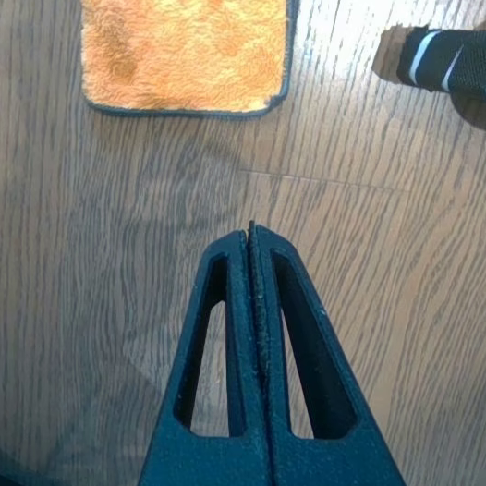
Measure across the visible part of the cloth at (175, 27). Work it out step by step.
True size ≈ 14.1 cm
Opposite edges: (82, 27), (295, 27)
Apparent size = 295 - 82 = 213 px
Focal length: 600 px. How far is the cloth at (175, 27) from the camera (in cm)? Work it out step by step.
Distance from the camera = focal length * true size / apparent size = 600 * 14.1 / 213 = 39.7 cm
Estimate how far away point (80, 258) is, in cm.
46.2
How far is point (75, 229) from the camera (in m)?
0.454
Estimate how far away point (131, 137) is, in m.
0.427
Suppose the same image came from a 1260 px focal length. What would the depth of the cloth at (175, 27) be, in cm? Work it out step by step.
Distance from the camera = focal length * true size / apparent size = 1260 * 14.1 / 213 = 83.4 cm
